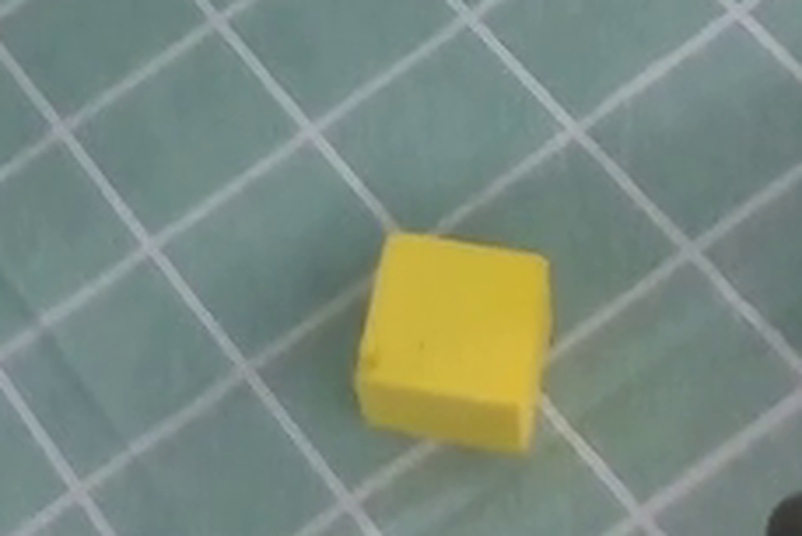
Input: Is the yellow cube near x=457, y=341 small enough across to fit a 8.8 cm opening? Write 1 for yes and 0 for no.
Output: 1
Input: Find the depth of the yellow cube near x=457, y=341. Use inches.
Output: Around 17.8 in.
